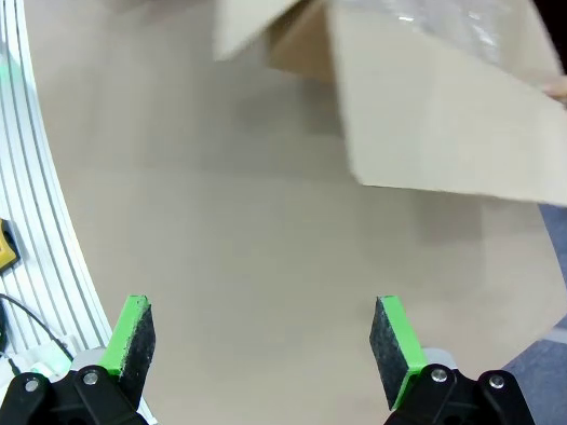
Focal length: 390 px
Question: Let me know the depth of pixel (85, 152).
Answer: 18.3 inches.

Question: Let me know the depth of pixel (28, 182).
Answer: 23.6 inches.

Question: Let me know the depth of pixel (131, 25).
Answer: 19.5 inches.

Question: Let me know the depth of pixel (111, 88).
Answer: 18.9 inches.

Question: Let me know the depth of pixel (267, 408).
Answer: 17.2 inches.

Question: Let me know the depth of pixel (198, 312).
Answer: 17.6 inches.

